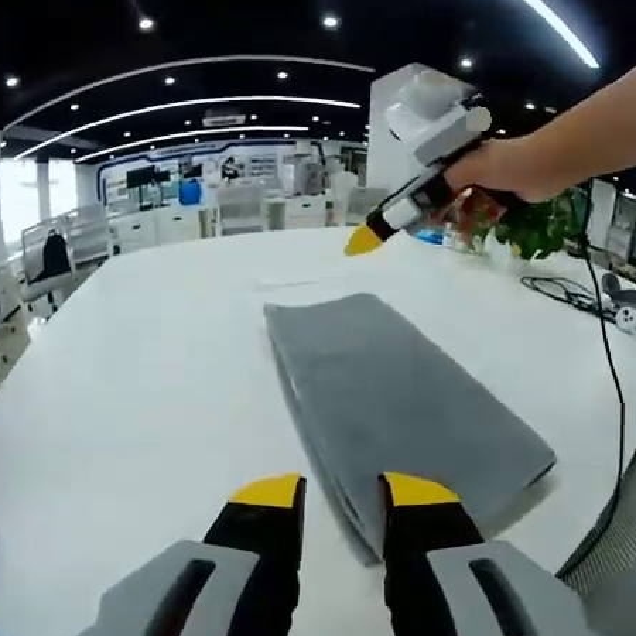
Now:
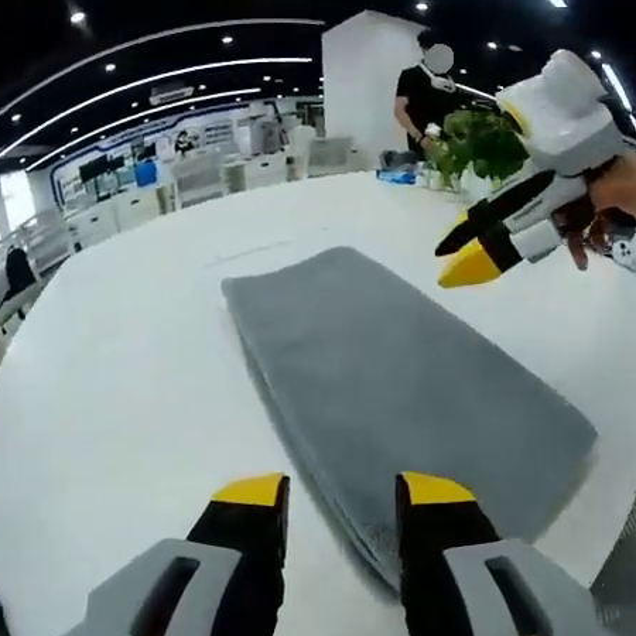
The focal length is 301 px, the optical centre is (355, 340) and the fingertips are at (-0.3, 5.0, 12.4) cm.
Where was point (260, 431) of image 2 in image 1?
[283, 433]
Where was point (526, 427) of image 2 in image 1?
[494, 446]
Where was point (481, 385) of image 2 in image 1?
[462, 411]
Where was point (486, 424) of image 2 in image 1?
[461, 440]
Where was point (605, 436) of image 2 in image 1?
[565, 462]
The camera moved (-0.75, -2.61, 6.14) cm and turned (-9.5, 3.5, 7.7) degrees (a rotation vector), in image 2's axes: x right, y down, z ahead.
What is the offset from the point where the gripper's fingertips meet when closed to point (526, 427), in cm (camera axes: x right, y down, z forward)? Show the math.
Same point in image 1: (494, 446)
Lens distortion: noticeable, but triangulation still works here
Corrected for the turn = (494, 446) rotated by (9.5, -3.5, -7.7) degrees = (476, 374)
Parallax in y = 374 − 427 = -53 px
Pixels from centre = 374 − 340 = 34 px
Depth = (focal length × move down − pixels from centre × move ahead) ÷ parallax = (301 × (-2.61) − 34 × 6.14) ÷ (-53) = (-785.61 − 208.76) ÷ (-53) = -994.37 ÷ (-53) = 18.8 cm
Right of the camera ≈ 12.5 cm
Down from the camera ≈ 6.4 cm
From the fingertips = (right, down, depth) − fingertips = (12.5, 6.4, 18.8) − (-0.3, 5.0, 12.4) = (12.8, 1.4, 6.4) cm
Would the fingertips close on that exact spot? no
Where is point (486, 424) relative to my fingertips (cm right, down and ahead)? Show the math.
Same point in image 1: (461, 440)
Lens distortion: noticeable, but triangulation still works here
Corrected for the turn = (461, 440) rotated by (9.5, -3.5, -7.7) degrees = (446, 373)
Parallax in y = 373 − 424 = -51 px
Pixels from centre = 373 − 340 = 33 px
Depth = (focal length × move down − pixels from centre × move ahead) ÷ parallax = (301 × (-2.61) − 33 × 6.14) ÷ (-51) = (-785.61 − 202.62) ÷ (-51) = -988.23 ÷ (-51) = 19.4 cm
Right of the camera ≈ 9.4 cm
Down from the camera ≈ 6.0 cm
From the fingertips = (right, down, depth) − fingertips = (9.4, 6.0, 19.4) − (-0.3, 5.0, 12.4) = (9.7, 1.0, 7.0) cm
Would the fingertips close on that exact spot? no
